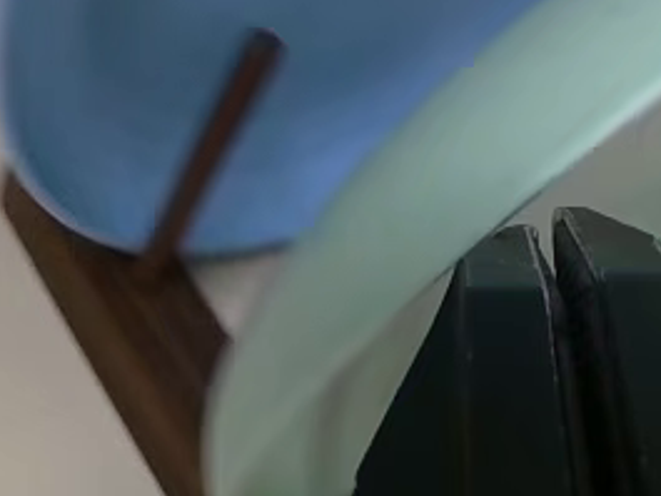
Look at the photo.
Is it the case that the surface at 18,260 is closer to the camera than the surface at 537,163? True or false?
false
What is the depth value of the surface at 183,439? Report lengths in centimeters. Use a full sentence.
The surface at 183,439 lies at roughly 21.7 cm from the camera.
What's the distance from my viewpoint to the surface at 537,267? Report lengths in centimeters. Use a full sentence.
The camera sees the surface at 537,267 at a depth of 8.1 cm.
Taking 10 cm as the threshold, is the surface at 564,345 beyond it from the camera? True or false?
false
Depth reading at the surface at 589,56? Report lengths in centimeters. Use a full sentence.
From the viewpoint of this photo, the surface at 589,56 is 9.2 cm away.
